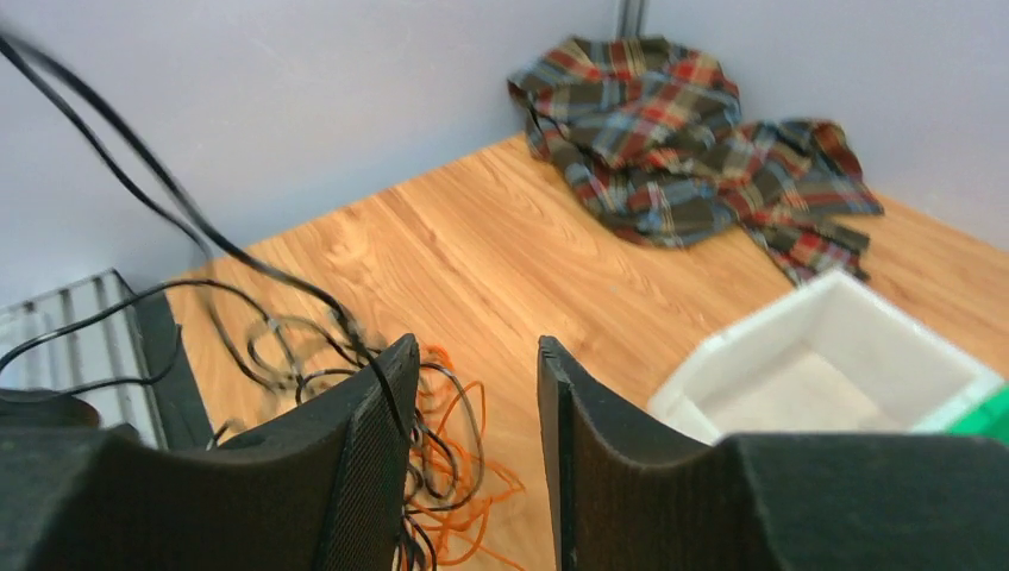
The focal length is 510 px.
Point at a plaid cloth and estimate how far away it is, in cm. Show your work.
Pixel: (677, 173)
Edge pixels: (526, 107), (875, 199)
Size in pixels = sqrt((875 - 526)**2 + (199 - 107)**2) = 361 px
Physical size ~ 42.0 cm
Distance from the camera = focal length * physical size / size in pixels = 510 * 42.0 / 361 = 59.3 cm
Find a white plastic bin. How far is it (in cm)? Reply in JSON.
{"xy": [828, 365], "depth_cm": 41.9}
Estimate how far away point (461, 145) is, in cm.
70.3
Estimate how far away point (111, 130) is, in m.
0.463
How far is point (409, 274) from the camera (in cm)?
51.7
